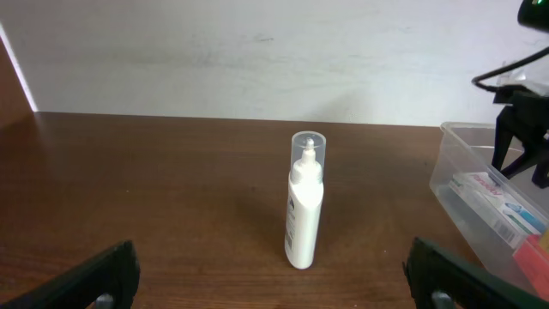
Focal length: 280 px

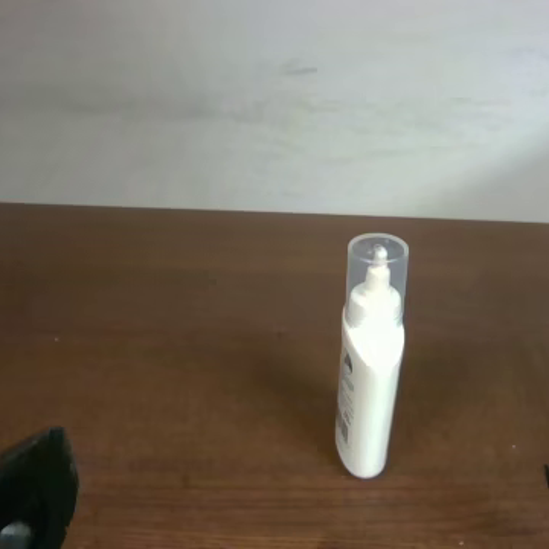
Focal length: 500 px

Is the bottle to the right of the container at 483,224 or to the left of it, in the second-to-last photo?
left
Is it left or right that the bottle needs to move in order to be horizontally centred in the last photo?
left
